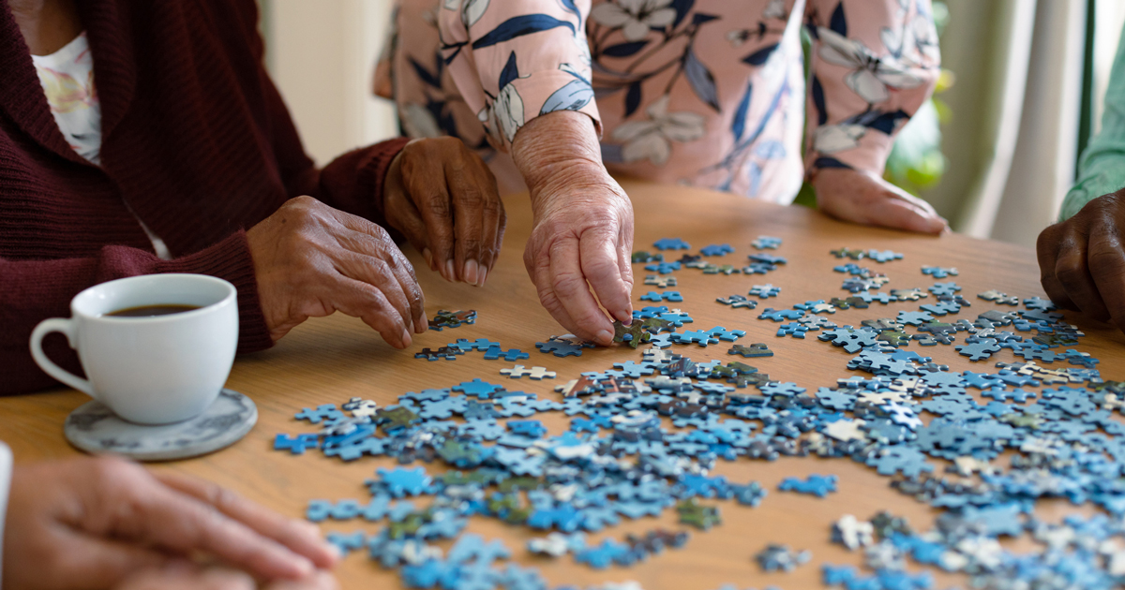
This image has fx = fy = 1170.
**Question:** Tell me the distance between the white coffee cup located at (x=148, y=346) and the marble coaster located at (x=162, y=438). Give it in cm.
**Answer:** Around 5.9 cm.

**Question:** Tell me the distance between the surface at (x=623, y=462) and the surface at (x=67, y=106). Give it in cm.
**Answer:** Around 54.3 cm.

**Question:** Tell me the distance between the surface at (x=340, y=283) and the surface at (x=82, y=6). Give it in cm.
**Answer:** Around 35.7 cm.

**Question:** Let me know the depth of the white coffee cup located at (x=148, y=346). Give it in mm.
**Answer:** About 614 mm.

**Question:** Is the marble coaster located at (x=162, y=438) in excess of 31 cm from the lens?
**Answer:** Yes.

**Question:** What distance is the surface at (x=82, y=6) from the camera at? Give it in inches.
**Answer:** It's 36.1 in away.

